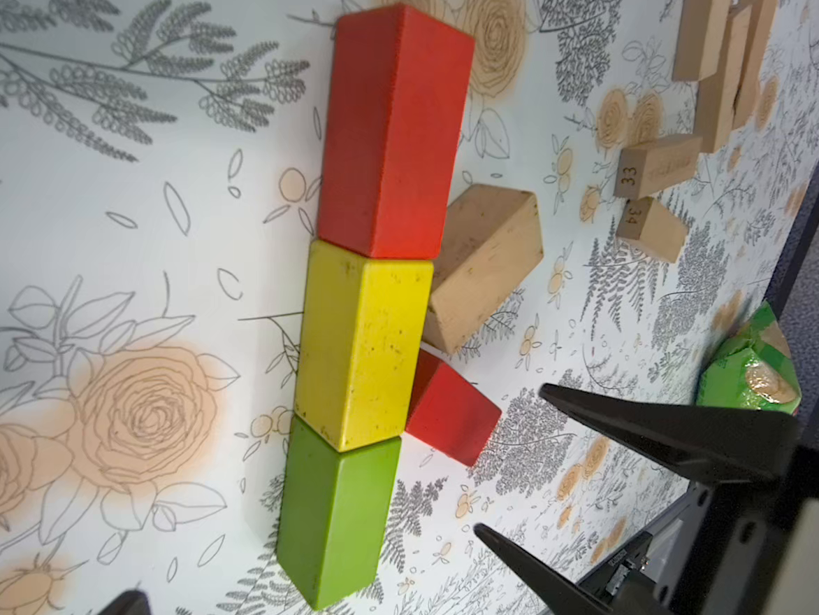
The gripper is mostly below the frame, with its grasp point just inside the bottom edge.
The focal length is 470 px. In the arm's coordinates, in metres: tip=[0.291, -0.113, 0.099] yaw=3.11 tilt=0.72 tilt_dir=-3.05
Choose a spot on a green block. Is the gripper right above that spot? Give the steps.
Green block: at (336, 484)
Going straight down, the gripper lands at: (206, 433)
Error right in the picture ≈ 0.029 m
Error up in the picture ≈ -0.016 m
Picture right, in the arm's axes = (cos(yaw), sin(yaw)) = (cos(3.11), sin(3.11)) = (-1.000, 0.032)
Picture up, in the arm's axes = (-sin(yaw), cos(yaw)) = (-0.032, -1.000)
Move = error right * picture right + error up * picture up = 0.029 * (-1.000, 0.032) + (-0.016) * (-0.032, -1.000) = (-0.028, 0.017) m
Target = tip + move = (0.291, -0.113) + (-0.028, 0.017) = (0.263, -0.096) m
Distance to move = sqrt((-0.028)^2 + 0.017^2) = 0.033 m
Lined up (within 0.02 m)? 0.033 >= 0.02, so no
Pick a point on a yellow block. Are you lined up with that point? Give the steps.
Yellow block: at (364, 313)
Going straight down, the gripper lands at: (206, 433)
Error right in the picture ≈ 0.039 m
Error up in the picture ≈ 0.037 m
Picture right, in the arm's axes = (cos(yaw), sin(yaw)) = (cos(3.11), sin(3.11)) = (-1.000, 0.032)
Picture up, in the arm's axes = (-sin(yaw), cos(yaw)) = (-0.032, -1.000)
Move = error right * picture right + error up * picture up = 0.039 * (-1.000, 0.032) + 0.037 * (-0.032, -1.000) = (-0.040, -0.036) m
Target = tip + move = (0.291, -0.113) + (-0.040, -0.036) = (0.251, -0.149) m
Distance to move = sqrt((-0.040)^2 + (-0.036)^2) = 0.054 m
Lined up (within 0.02 m)? 0.054 >= 0.02, so no
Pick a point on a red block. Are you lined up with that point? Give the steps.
Red block: at (401, 56)
Going straight down, the gripper lands at: (206, 433)
Error right in the picture ≈ 0.050 m
Error up in the picture ≈ 0.101 m
Picture right, in the arm's axes = (cos(yaw), sin(yaw)) = (cos(3.11), sin(3.11)) = (-1.000, 0.032)
Picture up, in the arm's axes = (-sin(yaw), cos(yaw)) = (-0.032, -1.000)
Move = error right * picture right + error up * picture up = 0.050 * (-1.000, 0.032) + 0.101 * (-0.032, -1.000) = (-0.053, -0.099) m
Target = tip + move = (0.291, -0.113) + (-0.053, -0.099) = (0.238, -0.212) m
Distance to move = sqrt((-0.053)^2 + (-0.099)^2) = 0.112 m
Lined up (within 0.02 m)? 0.112 >= 0.02, so no
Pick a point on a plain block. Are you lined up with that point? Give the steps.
Plain block: at (490, 257)
Going straight down, the gripper lands at: (206, 433)
Error right in the picture ≈ 0.097 m
Error up in the picture ≈ 0.045 m
Picture right, in the arm's axes = (cos(yaw), sin(yaw)) = (cos(3.11), sin(3.11)) = (-1.000, 0.032)
Picture up, in the arm's axes = (-sin(yaw), cos(yaw)) = (-0.032, -1.000)
Move = error right * picture right + error up * picture up = 0.097 * (-1.000, 0.032) + 0.045 * (-0.032, -1.000) = (-0.098, -0.042) m
Target = tip + move = (0.291, -0.113) + (-0.098, -0.042) = (0.193, -0.155) m
Distance to move = sqrt((-0.098)^2 + (-0.042)^2) = 0.107 m
Lined up (within 0.02 m)? 0.107 >= 0.02, so no
